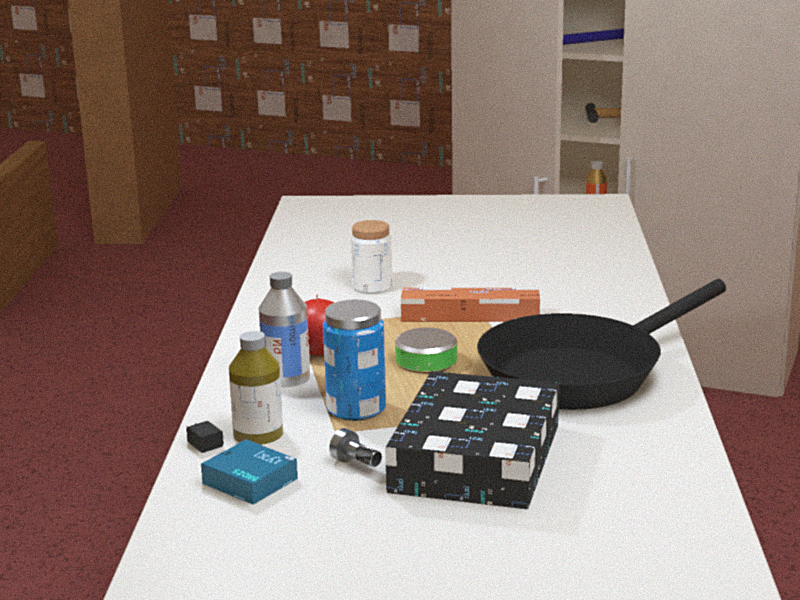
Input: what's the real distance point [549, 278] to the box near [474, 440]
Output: 0.69 m
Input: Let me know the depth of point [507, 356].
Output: 1.84 m
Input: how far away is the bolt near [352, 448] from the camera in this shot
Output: 1.56 m
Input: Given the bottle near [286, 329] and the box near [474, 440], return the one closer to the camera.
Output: the box
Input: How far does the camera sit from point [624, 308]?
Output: 2.02 m
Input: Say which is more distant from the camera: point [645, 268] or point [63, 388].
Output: point [63, 388]
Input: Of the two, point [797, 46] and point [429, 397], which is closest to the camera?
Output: point [429, 397]
